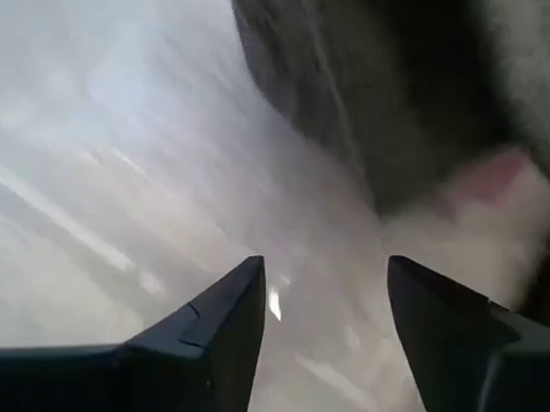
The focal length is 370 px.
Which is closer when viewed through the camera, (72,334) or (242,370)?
(242,370)

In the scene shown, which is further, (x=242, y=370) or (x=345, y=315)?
(x=345, y=315)

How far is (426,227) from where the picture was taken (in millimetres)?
213

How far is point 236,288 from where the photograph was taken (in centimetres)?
8.1

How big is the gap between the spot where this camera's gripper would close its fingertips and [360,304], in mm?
105

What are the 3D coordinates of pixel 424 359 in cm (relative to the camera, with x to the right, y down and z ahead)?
(3.3, 3.4, 8.0)

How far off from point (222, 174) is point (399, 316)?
139mm

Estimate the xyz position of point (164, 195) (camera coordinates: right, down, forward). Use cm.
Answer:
(-6.0, -0.6, 20.6)

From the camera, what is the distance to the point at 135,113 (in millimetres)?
213

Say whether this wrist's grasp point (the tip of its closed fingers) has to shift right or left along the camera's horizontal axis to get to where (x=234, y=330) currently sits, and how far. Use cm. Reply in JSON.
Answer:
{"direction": "left", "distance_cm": 2.4}

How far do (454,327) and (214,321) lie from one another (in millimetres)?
44

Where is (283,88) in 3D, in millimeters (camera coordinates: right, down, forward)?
(5, -70, 220)

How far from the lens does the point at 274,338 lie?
197 mm

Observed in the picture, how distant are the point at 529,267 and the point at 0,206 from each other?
0.975ft

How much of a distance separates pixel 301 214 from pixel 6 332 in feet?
0.523

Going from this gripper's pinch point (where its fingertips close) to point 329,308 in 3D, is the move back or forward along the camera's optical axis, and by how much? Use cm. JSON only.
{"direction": "forward", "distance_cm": 9.3}

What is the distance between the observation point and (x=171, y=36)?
222mm

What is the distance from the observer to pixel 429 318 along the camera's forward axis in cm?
7.7

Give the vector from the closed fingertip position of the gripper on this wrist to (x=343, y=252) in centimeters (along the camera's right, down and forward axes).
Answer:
(2.2, 0.8, 9.9)

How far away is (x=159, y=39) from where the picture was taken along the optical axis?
221 millimetres

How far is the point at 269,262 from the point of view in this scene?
20.3 centimetres

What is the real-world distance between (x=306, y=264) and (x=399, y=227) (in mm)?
59

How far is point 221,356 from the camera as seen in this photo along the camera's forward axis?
63 millimetres

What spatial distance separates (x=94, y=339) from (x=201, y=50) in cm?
16.9
